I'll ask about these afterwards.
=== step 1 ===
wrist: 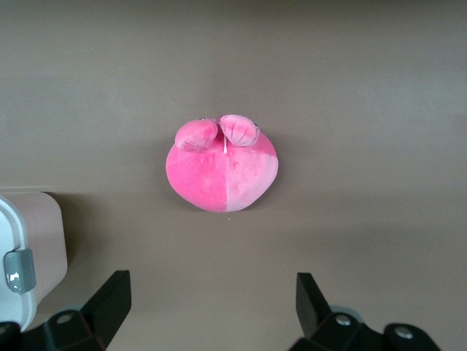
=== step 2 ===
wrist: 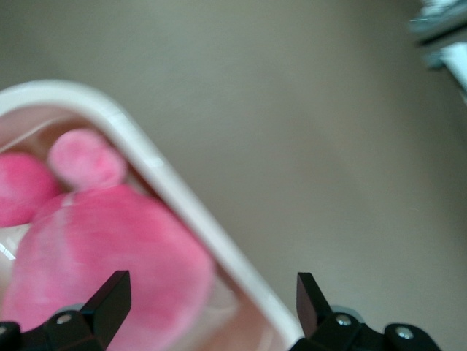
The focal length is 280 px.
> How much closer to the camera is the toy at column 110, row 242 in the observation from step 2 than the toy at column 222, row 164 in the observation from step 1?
18.7 cm
